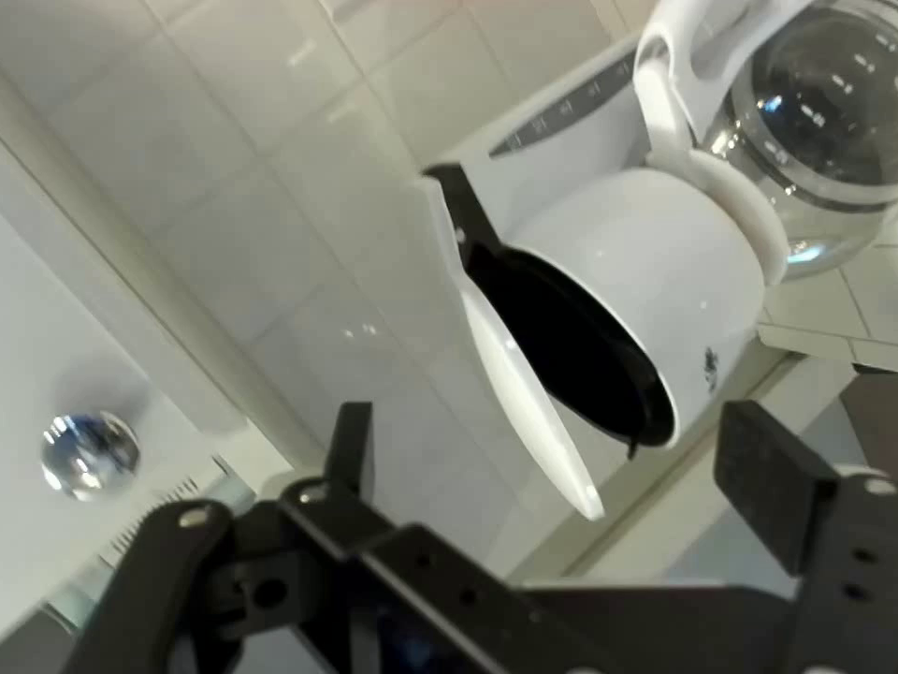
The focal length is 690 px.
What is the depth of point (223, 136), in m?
0.54
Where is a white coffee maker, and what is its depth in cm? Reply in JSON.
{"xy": [648, 271], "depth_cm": 32.8}
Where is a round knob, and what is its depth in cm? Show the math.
Pixel: (90, 454)
Edge pixels: (87, 414), (93, 497)
Apparent span = √((93 − 87)² + (497 − 414)²) = 83 px
True span ≈ 3.0 cm
Distance from the camera = focal length × true span / apparent span = 690 × 3.0 / 83 = 24.9 cm
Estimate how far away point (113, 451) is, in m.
0.24
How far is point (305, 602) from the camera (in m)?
0.12
